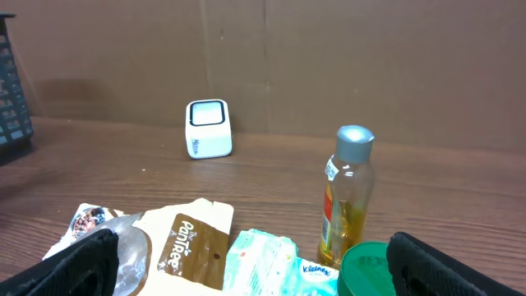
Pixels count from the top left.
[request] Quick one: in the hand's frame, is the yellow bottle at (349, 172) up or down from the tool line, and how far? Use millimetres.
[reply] down by 49 millimetres
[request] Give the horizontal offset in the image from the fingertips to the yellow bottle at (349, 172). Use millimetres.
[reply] right by 79 millimetres
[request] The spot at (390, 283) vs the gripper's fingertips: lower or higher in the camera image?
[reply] lower
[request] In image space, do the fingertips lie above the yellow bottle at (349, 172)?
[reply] no
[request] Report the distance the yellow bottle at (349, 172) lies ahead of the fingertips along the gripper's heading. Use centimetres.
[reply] 13.7 centimetres
